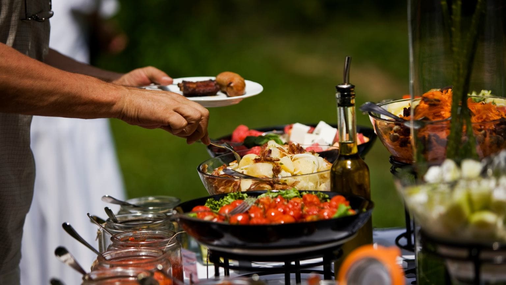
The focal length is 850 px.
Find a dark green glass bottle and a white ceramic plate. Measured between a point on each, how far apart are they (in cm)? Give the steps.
Dark green glass bottle: at (350, 160), depth ≈ 123.0 cm
White ceramic plate: at (218, 96), depth ≈ 172.5 cm
Difference across the image ≈ 24.1 cm
Depth difference = 172.5 - 123.0 = 49.5 cm
Total distance = √(difference across the image² + depth difference²) = √(24.1² + 49.5²) = 55.1 cm
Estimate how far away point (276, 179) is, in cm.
128.4
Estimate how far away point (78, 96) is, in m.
1.37
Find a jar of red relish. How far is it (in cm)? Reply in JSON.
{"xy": [135, 259], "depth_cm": 115.1}
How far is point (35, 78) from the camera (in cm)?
131.9
